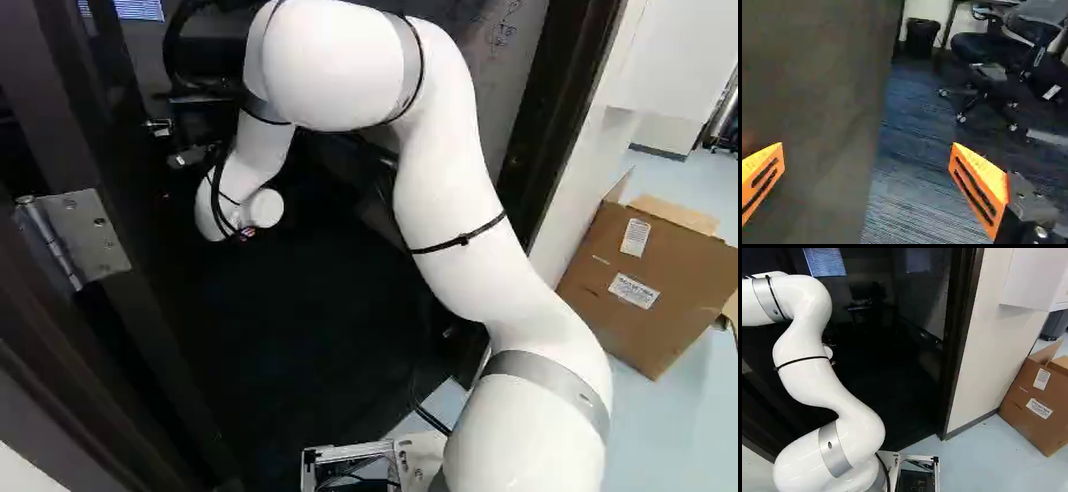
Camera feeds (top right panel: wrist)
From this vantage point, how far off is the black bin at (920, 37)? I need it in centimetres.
I'd estimate 259.7 cm.
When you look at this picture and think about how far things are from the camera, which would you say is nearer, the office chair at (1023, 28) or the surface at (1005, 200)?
The surface at (1005, 200) is closest.
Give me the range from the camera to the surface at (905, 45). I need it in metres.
Estimated at 2.745 m.
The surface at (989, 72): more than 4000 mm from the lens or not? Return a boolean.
False
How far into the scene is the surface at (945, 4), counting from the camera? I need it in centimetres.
Roughly 257.4 cm from the viewpoint.
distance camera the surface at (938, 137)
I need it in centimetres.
Estimated at 163.8 cm.
